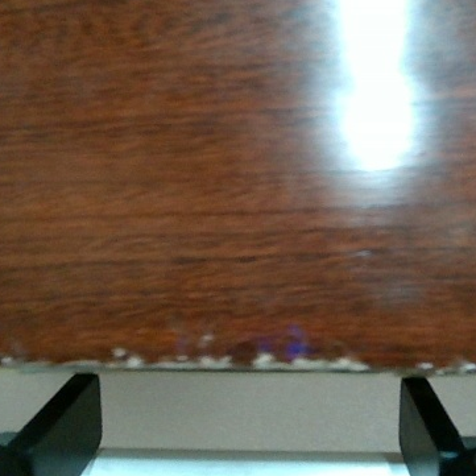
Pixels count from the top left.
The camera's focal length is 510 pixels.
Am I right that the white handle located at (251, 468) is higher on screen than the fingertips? No.
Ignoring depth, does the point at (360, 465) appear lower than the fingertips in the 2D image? Yes.
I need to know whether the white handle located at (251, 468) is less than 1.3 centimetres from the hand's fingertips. No.
